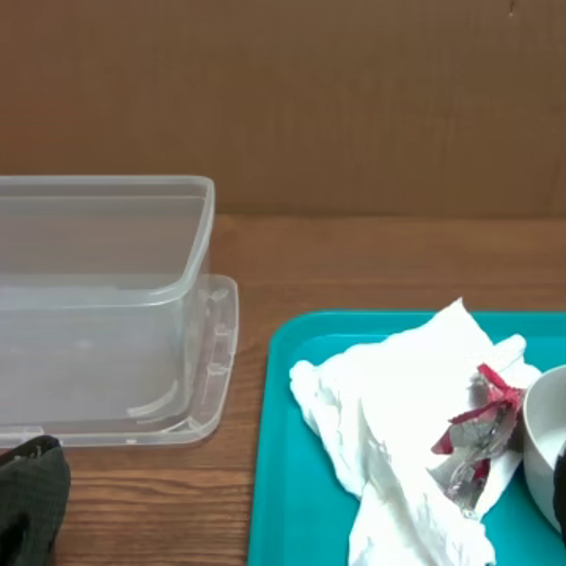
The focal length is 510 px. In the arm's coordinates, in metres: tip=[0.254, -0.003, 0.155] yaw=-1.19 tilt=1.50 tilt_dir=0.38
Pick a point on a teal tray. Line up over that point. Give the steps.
Teal tray: pixel (304, 505)
Where the gripper would land: below the image
Error right in the image ≈ 0.000 m
Error up in the image ≈ 0.109 m
Image right, in the arm's axes = (cos(yaw), sin(yaw)) = (cos(-1.19), sin(-1.19)) = (0.372, -0.928)
Image up, in the arm's axes = (-sin(yaw), cos(yaw)) = (0.928, 0.372)
Move = error right * image right + error up * image up = 0.000 * (0.372, -0.928) + 0.109 * (0.928, 0.372) = (0.101, 0.041) m
Target = tip + move = (0.254, -0.003) + (0.101, 0.041) = (0.355, 0.038) m
Distance to move = sqrt(0.101^2 + 0.041^2) = 0.109 m
Lined up before moving (within 0.02 m)? 0.109 >= 0.02, so no
